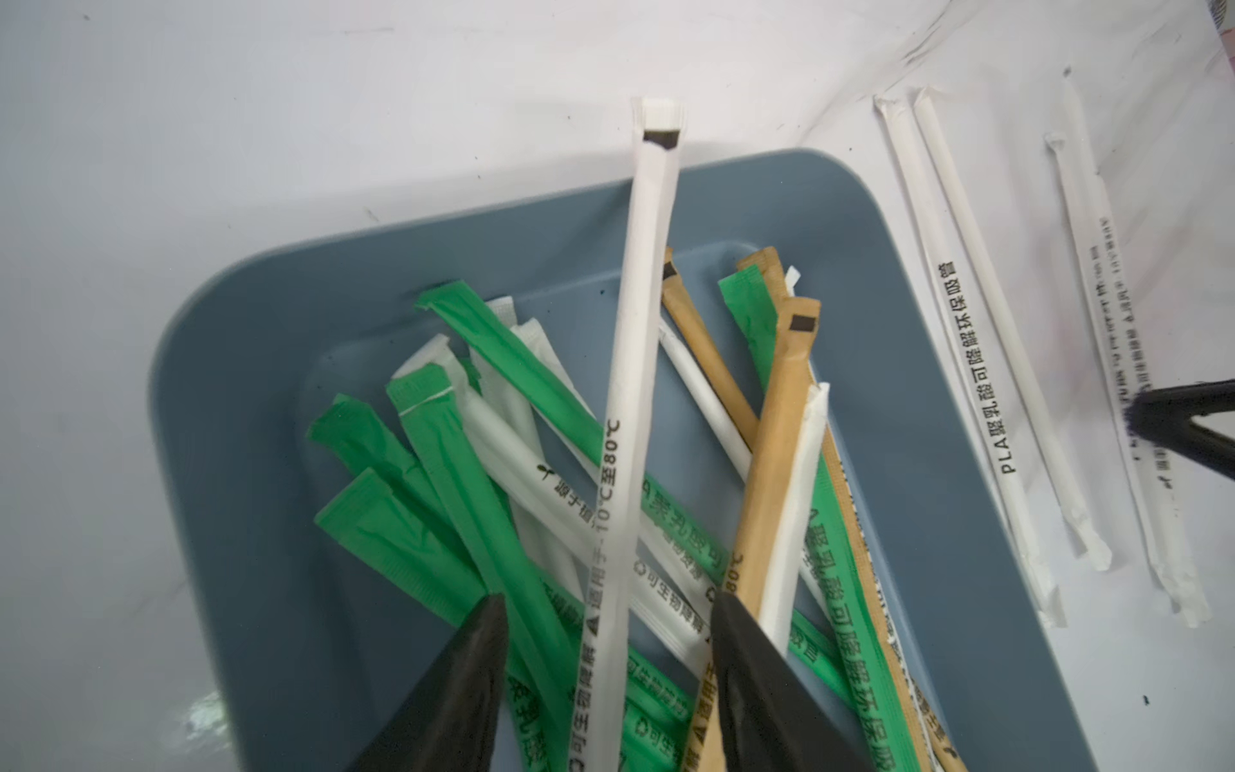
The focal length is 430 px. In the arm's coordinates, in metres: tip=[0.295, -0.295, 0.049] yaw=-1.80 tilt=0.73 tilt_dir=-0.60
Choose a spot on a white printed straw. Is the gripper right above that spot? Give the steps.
White printed straw: at (1061, 470)
Where the gripper would land: (607, 617)
Gap right in the picture ≈ 0.228 m
Gap up in the picture ≈ 0.030 m
Picture right, in the arm's axes = (cos(yaw), sin(yaw)) = (cos(-1.80), sin(-1.80)) = (-0.227, -0.974)
Picture up, in the arm's axes = (-sin(yaw), cos(yaw)) = (0.974, -0.227)
Move = gap right · picture right + gap up · picture up = 0.228 · (-0.227, -0.974) + 0.030 · (0.974, -0.227) = (-0.023, -0.229) m
Target = tip + move = (0.295, -0.295) + (-0.023, -0.229) = (0.272, -0.524) m
Length of the move = √((-0.023)² + (-0.229)²) = 0.230 m
Lined up (within 0.02 m)? 0.230 ≥ 0.02, so no
